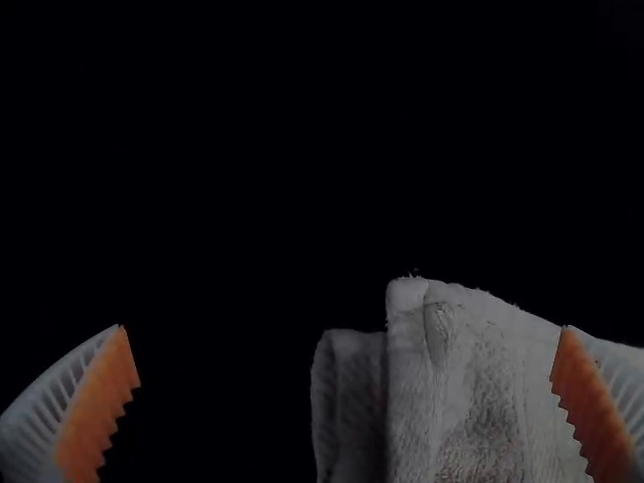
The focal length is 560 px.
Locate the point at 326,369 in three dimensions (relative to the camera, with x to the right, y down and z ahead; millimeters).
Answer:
(-8, 39, 180)

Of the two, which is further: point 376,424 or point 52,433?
point 376,424

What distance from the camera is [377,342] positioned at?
17.6 cm

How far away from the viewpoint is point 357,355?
175 mm

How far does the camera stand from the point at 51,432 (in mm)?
78

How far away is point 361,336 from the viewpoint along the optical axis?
179mm

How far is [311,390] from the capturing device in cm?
18.2

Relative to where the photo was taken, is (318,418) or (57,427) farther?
(318,418)

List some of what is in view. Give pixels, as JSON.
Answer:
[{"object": "towel", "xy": [473, 392]}]

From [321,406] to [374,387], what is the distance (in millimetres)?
19

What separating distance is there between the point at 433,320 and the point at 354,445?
4.8 cm

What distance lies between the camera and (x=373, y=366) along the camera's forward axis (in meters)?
0.173

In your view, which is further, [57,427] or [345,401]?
[345,401]

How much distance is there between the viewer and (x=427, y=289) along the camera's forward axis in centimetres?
17.1

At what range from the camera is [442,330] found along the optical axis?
16.4 cm

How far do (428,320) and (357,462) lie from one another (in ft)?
0.168

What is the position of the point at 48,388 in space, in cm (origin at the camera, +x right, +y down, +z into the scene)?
(-5.7, 2.6, 8.6)

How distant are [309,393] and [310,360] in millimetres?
12
